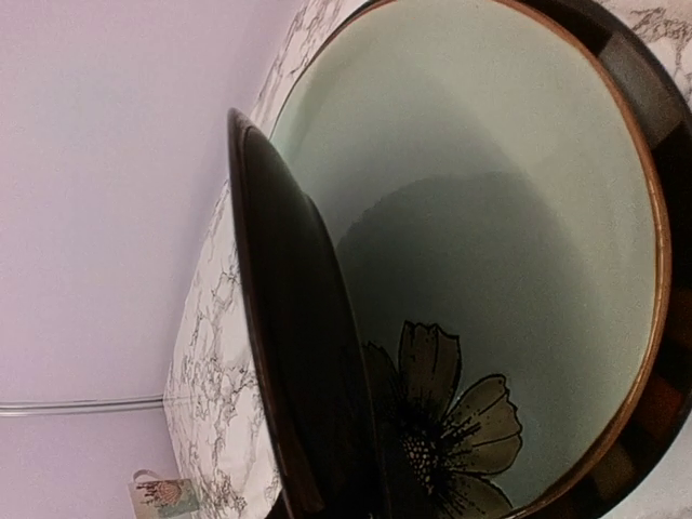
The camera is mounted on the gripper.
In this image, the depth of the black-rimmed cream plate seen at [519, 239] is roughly 0.090 meters.
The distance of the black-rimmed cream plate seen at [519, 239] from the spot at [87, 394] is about 1.044 meters.
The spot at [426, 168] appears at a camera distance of 0.119 meters.
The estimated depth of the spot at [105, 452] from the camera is 0.768 meters.
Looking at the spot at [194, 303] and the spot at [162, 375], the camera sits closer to the spot at [194, 303].
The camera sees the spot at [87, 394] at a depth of 0.775 meters.
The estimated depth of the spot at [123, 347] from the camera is 0.660 meters.
